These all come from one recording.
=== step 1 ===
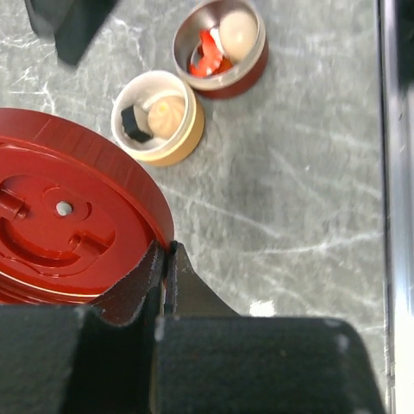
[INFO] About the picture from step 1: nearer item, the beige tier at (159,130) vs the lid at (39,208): lid
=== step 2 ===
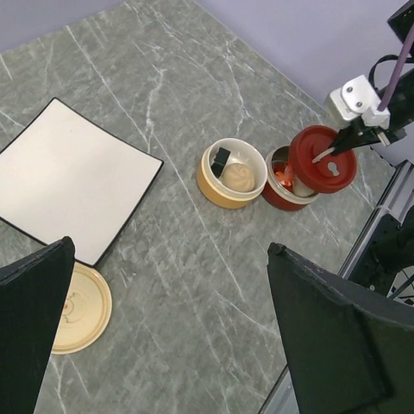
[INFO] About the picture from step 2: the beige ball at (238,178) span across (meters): 0.058
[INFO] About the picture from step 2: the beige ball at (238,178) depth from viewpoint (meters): 0.562
